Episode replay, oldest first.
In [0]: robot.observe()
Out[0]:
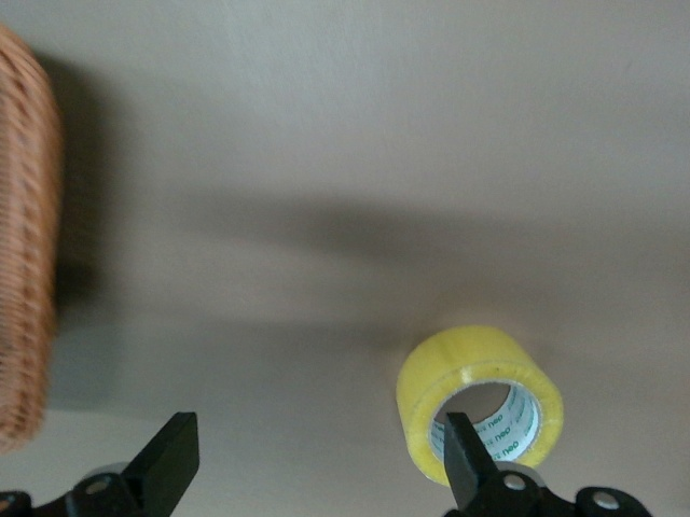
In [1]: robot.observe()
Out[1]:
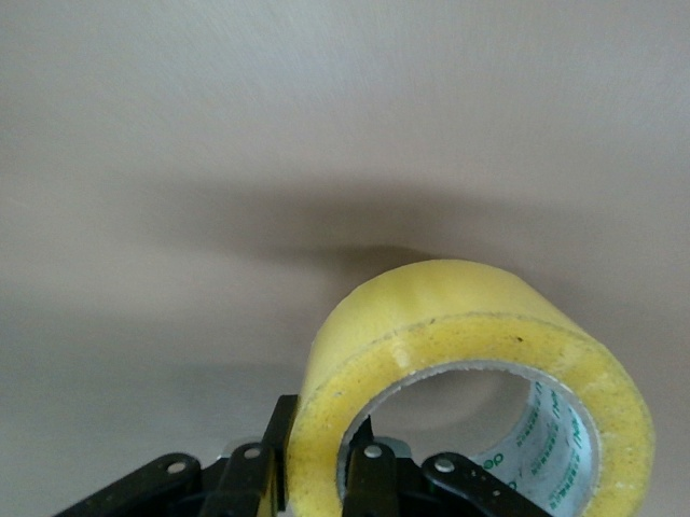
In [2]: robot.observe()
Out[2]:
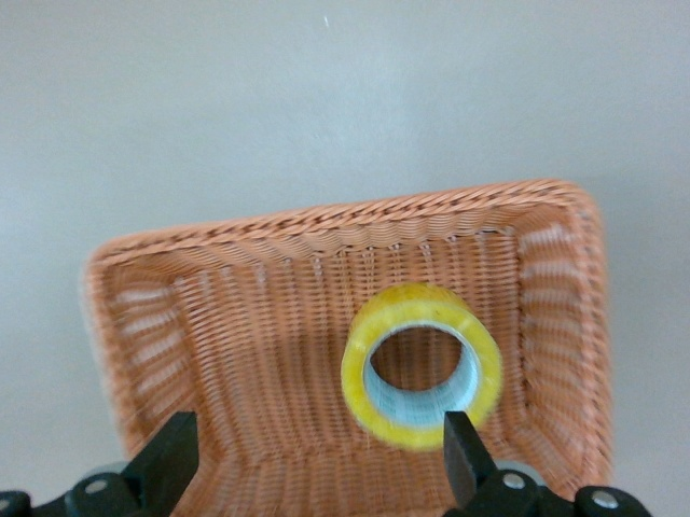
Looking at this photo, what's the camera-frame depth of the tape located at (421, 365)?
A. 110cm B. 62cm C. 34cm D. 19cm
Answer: C
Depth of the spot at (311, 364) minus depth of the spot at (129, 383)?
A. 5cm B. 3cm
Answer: A
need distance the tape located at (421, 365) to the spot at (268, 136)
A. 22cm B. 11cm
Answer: A
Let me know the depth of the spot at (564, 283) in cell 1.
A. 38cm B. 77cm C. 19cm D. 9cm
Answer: C
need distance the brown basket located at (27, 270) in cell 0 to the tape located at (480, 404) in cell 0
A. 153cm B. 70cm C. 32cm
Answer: C
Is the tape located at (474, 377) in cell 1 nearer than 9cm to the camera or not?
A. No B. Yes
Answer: A
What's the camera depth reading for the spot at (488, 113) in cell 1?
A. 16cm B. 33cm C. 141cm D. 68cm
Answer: A
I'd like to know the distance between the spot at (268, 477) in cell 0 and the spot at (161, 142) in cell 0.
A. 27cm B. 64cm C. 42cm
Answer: A
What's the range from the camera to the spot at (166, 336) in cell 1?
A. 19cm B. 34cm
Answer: A
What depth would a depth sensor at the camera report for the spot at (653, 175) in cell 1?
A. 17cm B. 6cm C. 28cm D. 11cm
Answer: A
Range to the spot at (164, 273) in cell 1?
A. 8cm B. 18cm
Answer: B
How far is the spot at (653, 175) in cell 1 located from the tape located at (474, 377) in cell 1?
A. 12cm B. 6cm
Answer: A
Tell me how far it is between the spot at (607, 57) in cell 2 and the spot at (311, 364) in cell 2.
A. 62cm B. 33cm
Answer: B
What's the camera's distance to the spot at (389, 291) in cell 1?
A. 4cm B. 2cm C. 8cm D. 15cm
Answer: D
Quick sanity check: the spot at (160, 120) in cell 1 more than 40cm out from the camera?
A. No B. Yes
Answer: A
